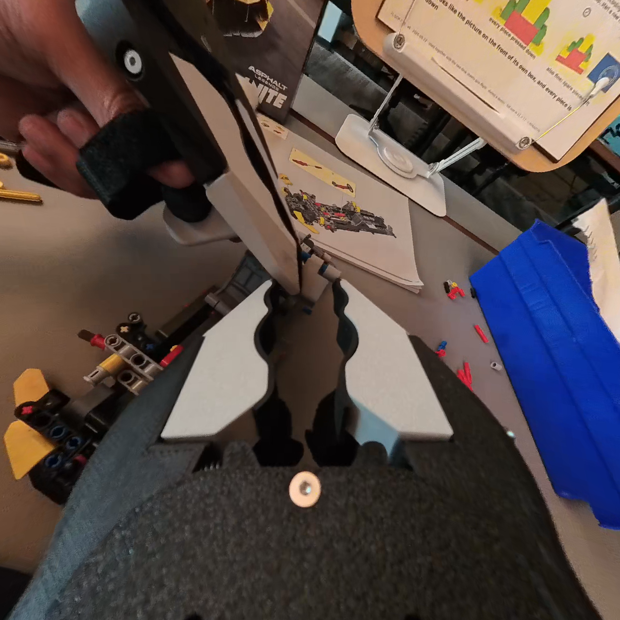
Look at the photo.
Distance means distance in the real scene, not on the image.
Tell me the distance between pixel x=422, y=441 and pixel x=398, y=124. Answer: ~2832 millimetres
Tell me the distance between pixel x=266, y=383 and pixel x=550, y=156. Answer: ~457 millimetres
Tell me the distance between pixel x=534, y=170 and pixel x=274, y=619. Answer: ~483 millimetres
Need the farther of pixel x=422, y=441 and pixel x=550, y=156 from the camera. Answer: pixel x=550, y=156
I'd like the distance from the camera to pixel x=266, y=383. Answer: ~76 millimetres
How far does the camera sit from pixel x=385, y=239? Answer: ~335 millimetres
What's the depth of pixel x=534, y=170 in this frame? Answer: ~341 millimetres
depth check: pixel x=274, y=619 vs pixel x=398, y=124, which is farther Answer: pixel x=398, y=124
